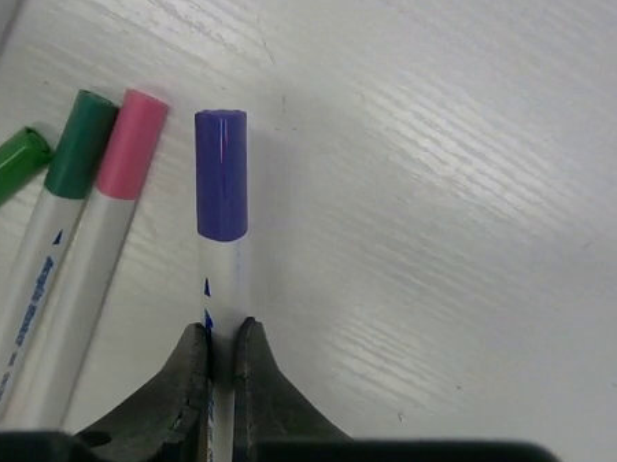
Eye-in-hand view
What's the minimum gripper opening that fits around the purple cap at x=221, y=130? ~1.2 centimeters.
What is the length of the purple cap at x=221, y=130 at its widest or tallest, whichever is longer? ~3.1 centimeters.
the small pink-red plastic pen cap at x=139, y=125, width ~1.3 centimeters.
